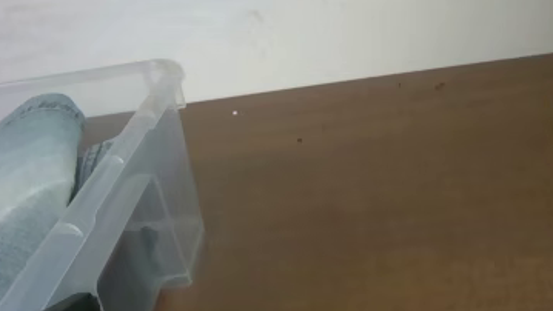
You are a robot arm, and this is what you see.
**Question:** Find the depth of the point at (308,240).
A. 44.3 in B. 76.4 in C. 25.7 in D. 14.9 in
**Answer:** D

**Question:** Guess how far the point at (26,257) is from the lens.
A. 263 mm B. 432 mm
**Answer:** A

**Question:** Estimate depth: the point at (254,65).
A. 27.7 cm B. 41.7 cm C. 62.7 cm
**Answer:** C

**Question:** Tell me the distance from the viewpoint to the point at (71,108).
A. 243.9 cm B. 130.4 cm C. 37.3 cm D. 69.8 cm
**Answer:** C

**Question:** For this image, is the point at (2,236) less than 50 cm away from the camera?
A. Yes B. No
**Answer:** A

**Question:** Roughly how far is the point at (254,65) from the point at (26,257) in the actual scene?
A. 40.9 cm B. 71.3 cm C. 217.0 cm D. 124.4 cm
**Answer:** A

